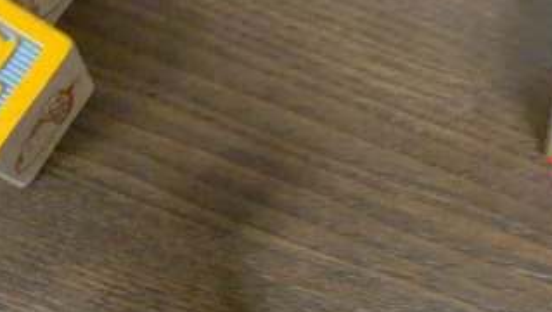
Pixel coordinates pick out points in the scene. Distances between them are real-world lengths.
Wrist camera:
What is the direct line distance between the point at <121, 307> and the point at <404, 85>? Roughly is fine. Answer: The estimated distance from the point at <404, 85> to the point at <121, 307> is 4 inches.
Measure the straight-line distance from the point at <256, 276> to the point at <355, 97>. Roughly is fine. Answer: Going straight from the point at <256, 276> to the point at <355, 97> covers 2 inches.
How far into the scene is the point at <404, 85>, counting from the camera? Roughly is fine. Answer: The point at <404, 85> is at a depth of 6 inches.
camera to the point at <407, 130> distance pls
Roughly is fine. Answer: Relative to the camera, the point at <407, 130> sits at a depth of 6 inches.
